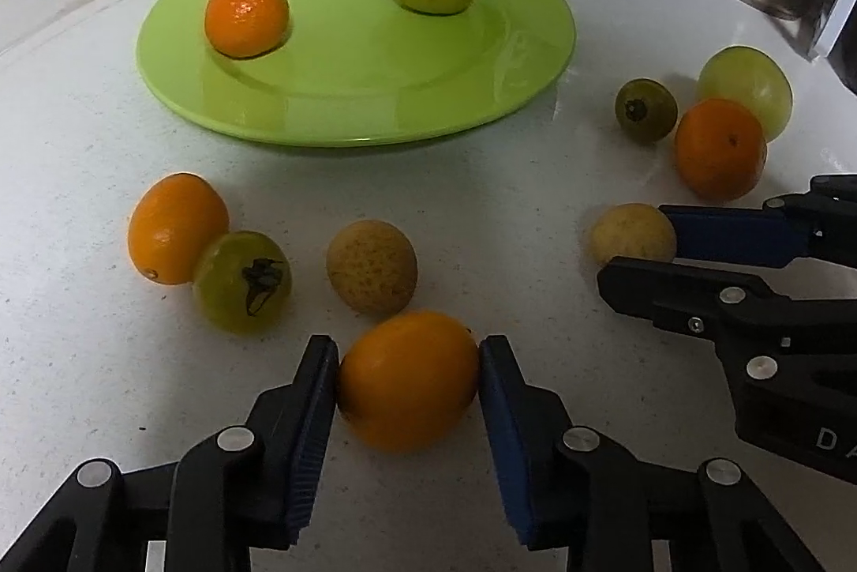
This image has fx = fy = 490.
the orange at (410, 378) is the destination; in depth from the camera, the green plate at (362, 72) goes closer
The green plate at (362, 72) is the target; the vertical direction the orange at (410, 378) needs to travel in the image is up.
